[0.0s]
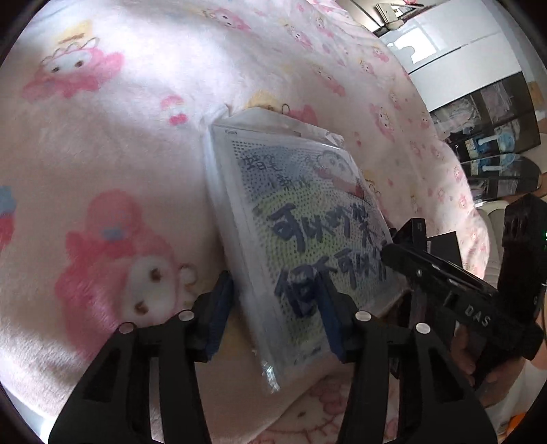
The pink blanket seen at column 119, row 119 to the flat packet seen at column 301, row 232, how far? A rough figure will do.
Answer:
125 mm
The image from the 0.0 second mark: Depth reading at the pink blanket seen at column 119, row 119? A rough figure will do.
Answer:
84 mm
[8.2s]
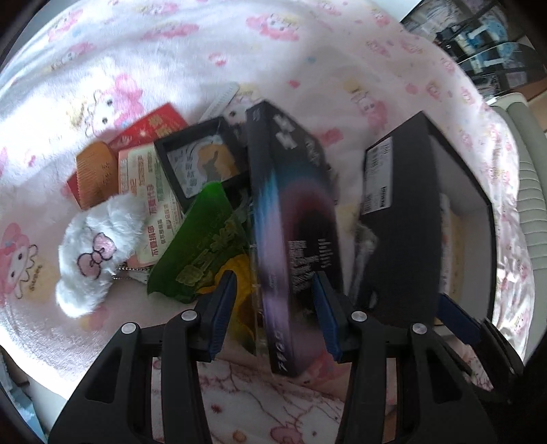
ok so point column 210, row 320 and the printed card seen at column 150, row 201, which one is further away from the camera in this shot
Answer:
the printed card seen at column 150, row 201
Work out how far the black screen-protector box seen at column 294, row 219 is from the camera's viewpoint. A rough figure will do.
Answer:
124 mm
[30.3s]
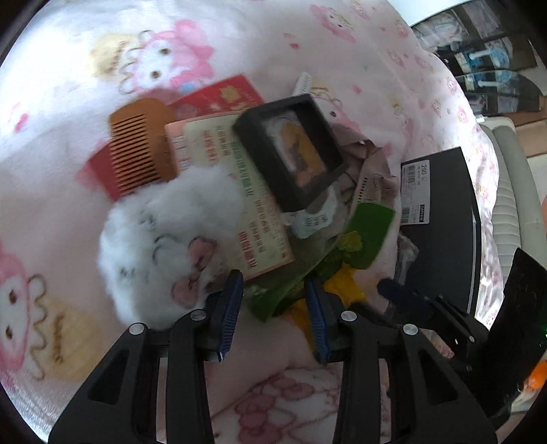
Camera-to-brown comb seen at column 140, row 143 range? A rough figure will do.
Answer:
95 mm
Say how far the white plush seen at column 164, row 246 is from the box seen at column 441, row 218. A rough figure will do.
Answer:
271 mm
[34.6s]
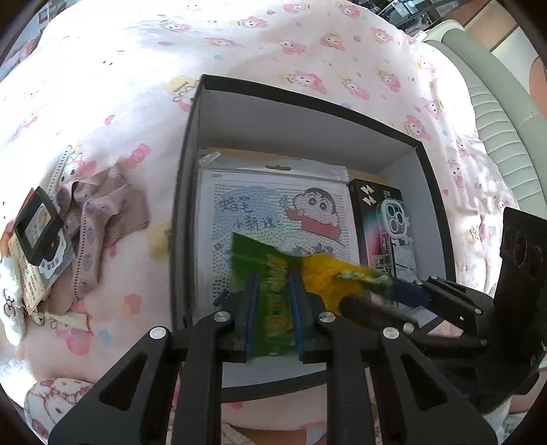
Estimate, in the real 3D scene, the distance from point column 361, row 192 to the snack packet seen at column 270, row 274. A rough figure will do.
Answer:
159 mm
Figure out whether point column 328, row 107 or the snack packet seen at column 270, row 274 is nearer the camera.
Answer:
the snack packet seen at column 270, row 274
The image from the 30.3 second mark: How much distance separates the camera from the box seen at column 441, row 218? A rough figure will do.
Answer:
191 mm
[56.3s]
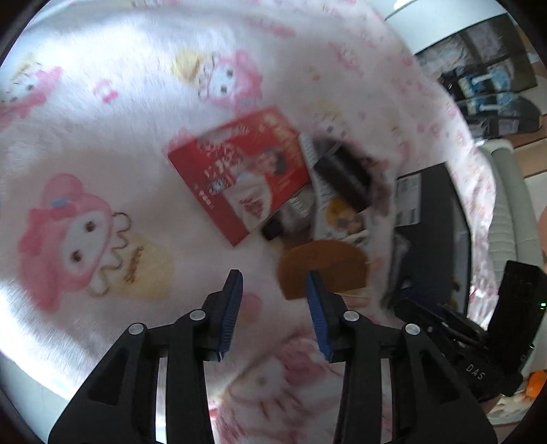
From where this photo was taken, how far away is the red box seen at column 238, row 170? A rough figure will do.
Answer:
162 mm
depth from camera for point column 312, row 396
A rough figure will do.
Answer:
84 mm
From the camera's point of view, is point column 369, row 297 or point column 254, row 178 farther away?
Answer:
point column 369, row 297
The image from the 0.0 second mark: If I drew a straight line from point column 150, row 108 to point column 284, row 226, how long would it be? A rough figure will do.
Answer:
108 mm
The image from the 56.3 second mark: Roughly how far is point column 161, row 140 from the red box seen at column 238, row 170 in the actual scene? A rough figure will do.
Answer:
66 mm
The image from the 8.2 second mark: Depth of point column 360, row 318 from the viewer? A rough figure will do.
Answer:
73 mm
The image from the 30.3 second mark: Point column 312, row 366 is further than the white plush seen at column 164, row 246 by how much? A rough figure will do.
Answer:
61 mm
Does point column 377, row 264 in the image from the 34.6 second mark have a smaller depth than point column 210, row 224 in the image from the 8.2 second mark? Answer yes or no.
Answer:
no
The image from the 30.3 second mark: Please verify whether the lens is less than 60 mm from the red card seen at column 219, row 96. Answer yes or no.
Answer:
no
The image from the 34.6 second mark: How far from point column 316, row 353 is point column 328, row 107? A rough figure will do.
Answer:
202 mm
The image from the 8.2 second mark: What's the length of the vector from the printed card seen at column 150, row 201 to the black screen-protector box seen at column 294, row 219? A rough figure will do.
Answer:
112 mm
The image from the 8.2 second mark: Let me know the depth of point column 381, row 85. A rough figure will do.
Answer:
283 mm
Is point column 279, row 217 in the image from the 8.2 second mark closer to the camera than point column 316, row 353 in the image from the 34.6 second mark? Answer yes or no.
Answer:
no
